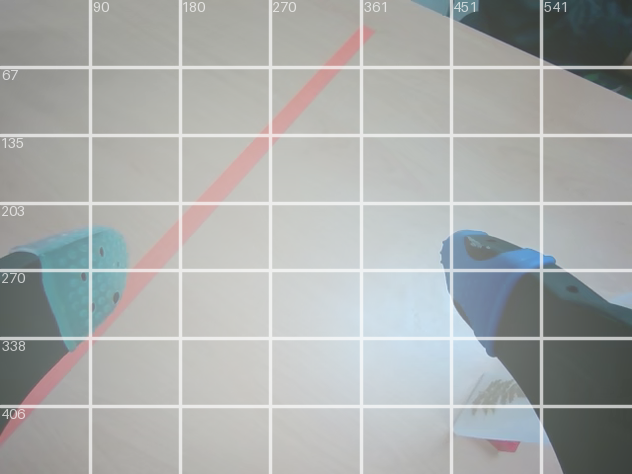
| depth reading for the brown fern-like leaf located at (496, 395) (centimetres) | 27.6 |
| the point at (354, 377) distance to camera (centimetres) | 31.2 |
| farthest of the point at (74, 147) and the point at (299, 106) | point at (299, 106) |
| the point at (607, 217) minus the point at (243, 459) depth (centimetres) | 13.6 |
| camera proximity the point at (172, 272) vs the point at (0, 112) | point at (172, 272) |
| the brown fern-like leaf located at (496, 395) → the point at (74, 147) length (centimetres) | 43.5 |
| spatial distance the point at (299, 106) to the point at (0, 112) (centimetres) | 30.6 |
